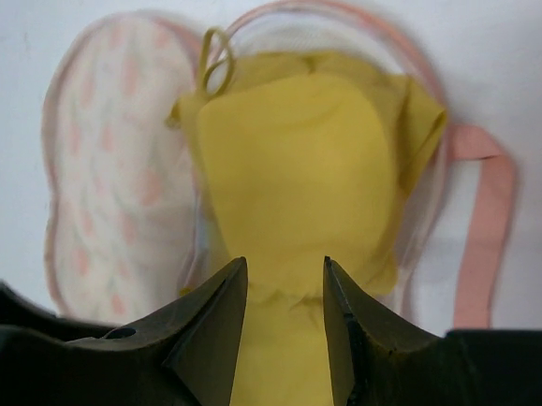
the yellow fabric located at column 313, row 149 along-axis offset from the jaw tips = 9 cm
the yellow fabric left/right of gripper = right
